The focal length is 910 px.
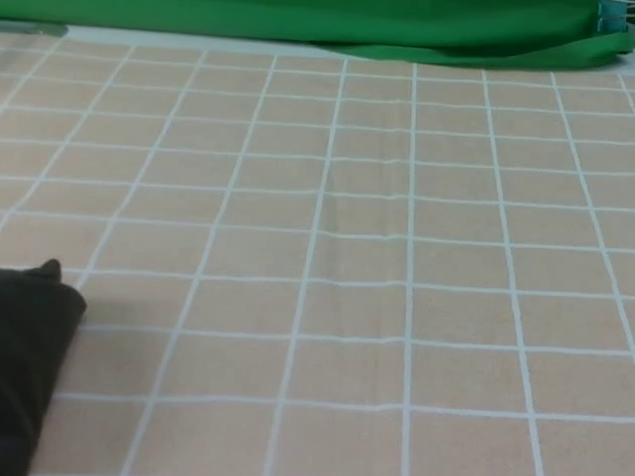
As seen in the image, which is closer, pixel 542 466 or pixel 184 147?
pixel 542 466

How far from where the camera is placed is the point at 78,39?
2.100ft

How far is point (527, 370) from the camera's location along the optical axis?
1.164 ft

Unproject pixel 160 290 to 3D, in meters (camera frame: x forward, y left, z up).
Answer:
(0.405, 0.066, -0.022)

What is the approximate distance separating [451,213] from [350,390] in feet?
0.446

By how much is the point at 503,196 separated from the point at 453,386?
0.488ft

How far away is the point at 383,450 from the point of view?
32.3 centimetres

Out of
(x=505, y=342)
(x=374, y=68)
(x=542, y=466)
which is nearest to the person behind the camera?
(x=542, y=466)

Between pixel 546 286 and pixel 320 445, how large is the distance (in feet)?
0.442

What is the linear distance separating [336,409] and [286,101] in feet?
0.871

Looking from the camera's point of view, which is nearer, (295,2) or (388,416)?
(388,416)

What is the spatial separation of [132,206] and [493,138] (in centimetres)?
20.3

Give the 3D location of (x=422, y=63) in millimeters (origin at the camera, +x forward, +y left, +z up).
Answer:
(611, -70, 118)

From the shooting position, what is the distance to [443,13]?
2.048 feet

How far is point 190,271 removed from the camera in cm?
41.6

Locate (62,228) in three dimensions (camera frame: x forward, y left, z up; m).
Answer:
(0.446, 0.116, 0.005)

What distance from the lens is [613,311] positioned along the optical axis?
1.260 feet

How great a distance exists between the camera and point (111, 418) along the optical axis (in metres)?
0.342

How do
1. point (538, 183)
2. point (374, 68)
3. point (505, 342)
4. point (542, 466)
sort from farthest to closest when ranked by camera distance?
point (374, 68) > point (538, 183) > point (505, 342) > point (542, 466)

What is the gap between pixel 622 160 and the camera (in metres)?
0.497

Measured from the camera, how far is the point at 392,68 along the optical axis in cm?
60.4

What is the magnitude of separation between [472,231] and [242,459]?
173 millimetres

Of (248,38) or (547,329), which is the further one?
(248,38)
